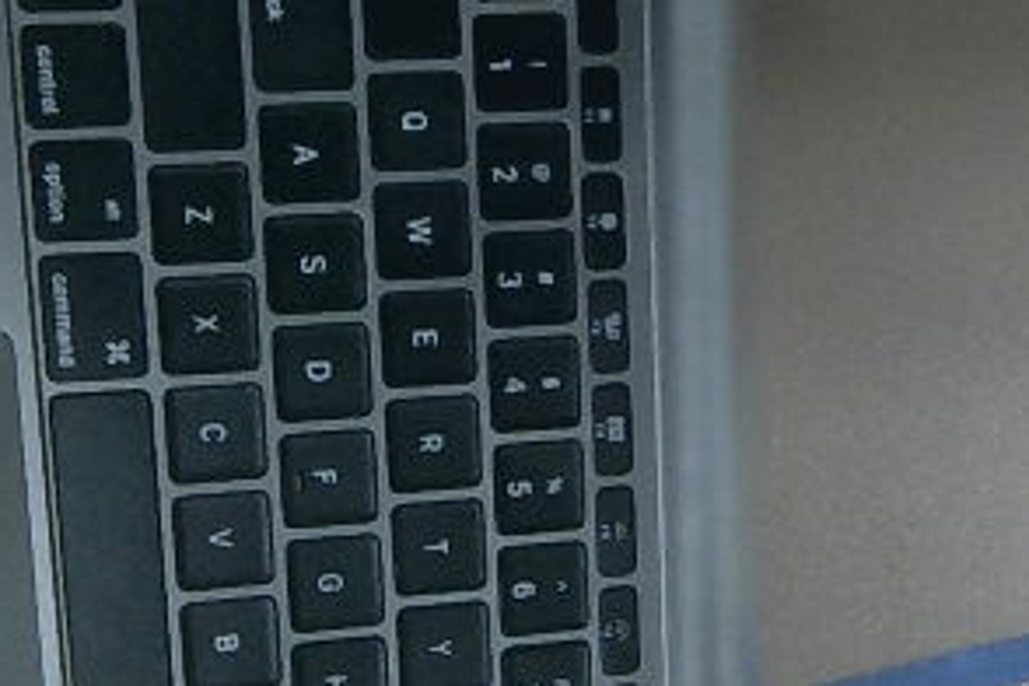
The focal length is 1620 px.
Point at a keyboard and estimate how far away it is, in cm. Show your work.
Pixel: (330, 148)
Opposite edges: (54, 510), (656, 494)
Apparent size = sqrt((656 - 54)**2 + (510 - 494)**2) = 602 px
Physical size ~ 10.7 cm
Distance from the camera = focal length * physical size / apparent size = 1620 * 10.7 / 602 = 28.8 cm
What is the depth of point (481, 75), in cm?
28.6
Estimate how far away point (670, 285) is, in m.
0.299
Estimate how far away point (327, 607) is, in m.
0.295
